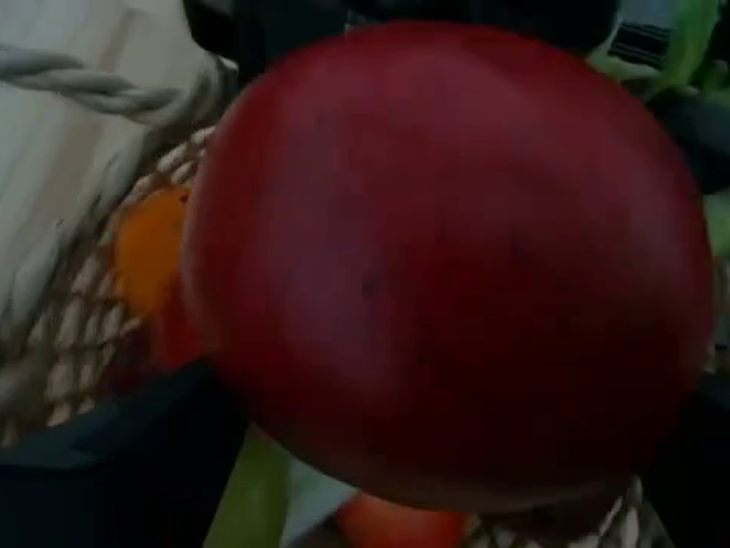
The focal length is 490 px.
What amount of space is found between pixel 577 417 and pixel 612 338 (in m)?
0.013

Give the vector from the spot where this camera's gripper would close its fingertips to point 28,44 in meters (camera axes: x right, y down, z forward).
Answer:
(-0.313, -0.223, 0.340)

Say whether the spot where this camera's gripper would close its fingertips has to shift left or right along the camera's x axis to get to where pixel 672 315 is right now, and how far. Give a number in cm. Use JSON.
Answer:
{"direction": "right", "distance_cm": 3.0}

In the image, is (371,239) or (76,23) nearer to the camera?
(371,239)

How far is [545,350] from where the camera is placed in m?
0.070

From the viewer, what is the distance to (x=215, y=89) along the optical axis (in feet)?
0.634

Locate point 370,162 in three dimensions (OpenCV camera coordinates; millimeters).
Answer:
(1, -16, 72)

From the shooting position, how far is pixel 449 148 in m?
0.071

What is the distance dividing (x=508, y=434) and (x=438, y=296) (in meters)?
0.024

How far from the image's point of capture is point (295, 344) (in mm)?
76

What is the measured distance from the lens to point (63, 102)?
16.89 inches

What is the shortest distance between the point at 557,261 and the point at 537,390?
0.019 metres

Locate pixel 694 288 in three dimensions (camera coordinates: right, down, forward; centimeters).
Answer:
(5.0, 0.2, 7.2)

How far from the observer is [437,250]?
69mm

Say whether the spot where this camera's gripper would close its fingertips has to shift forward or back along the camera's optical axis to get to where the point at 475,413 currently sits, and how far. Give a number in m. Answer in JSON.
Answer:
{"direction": "back", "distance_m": 0.037}

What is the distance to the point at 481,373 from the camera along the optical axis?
71 mm

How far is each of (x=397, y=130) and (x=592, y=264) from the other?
34 mm

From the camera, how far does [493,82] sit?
0.239 feet

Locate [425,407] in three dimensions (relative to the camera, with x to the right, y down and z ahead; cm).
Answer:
(0.9, 2.0, 7.3)

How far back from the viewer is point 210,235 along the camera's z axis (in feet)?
0.274

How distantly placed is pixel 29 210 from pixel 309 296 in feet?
1.280

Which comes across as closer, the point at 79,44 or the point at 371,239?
the point at 371,239

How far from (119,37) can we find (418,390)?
1.746ft

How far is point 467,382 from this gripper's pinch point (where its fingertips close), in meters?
0.038
